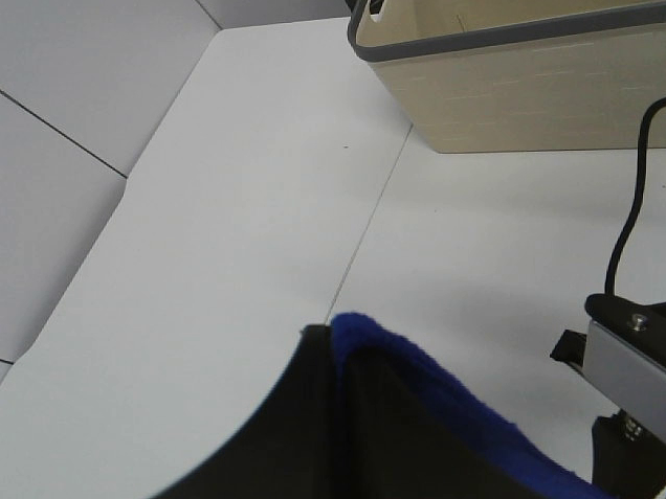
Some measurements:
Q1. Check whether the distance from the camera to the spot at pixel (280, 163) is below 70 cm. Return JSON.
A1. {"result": false}

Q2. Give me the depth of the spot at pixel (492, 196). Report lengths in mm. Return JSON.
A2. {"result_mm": 622}

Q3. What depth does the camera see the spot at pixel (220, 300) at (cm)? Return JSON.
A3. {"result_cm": 76.9}

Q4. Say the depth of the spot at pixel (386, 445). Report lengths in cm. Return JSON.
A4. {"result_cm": 7.2}

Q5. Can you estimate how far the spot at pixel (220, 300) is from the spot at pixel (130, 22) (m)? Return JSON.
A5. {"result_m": 0.614}

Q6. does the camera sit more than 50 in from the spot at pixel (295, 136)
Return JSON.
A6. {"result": false}

